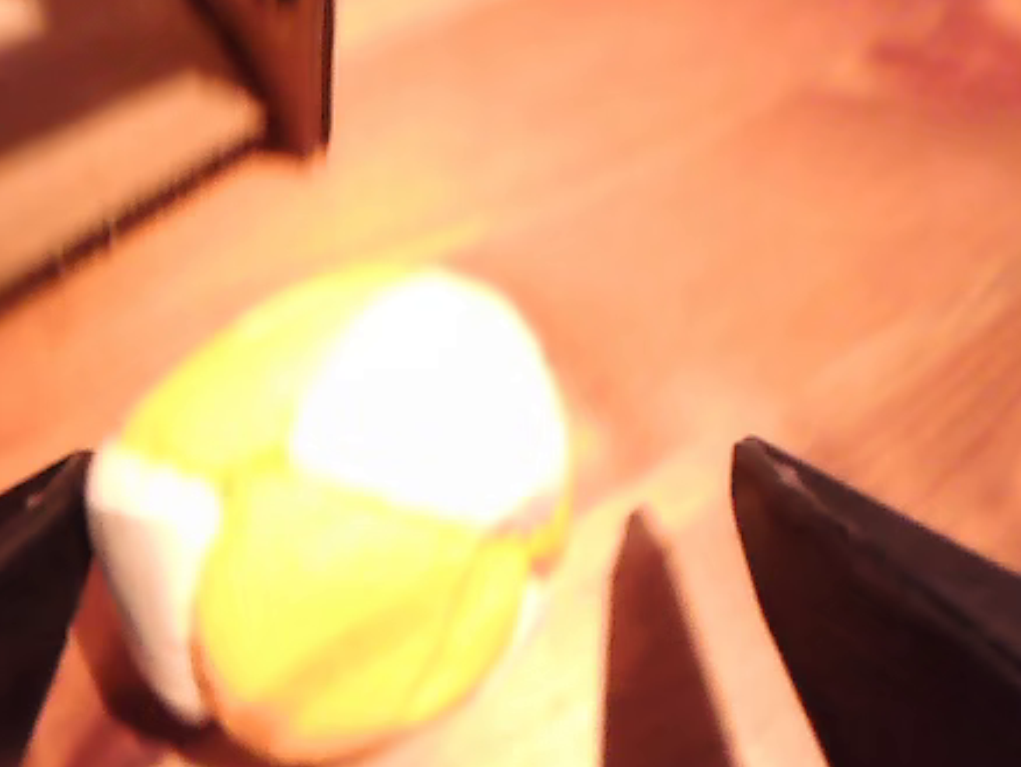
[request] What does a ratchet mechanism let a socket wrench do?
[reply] It lets the wrench turn a fastener in one direction while the handle swings back freely in the other.
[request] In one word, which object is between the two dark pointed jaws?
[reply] Ball
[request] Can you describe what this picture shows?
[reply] A blurry, overexposed close-up shows a yellow and white panelled ball between two dark gripper fingers on an orange-brown surface, with part of a brown and beige object at the top left.
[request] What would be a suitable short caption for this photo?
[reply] A yellow and white ball sits on a brightly lit, wood-toned surface.
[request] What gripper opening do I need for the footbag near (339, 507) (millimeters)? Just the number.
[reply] 52
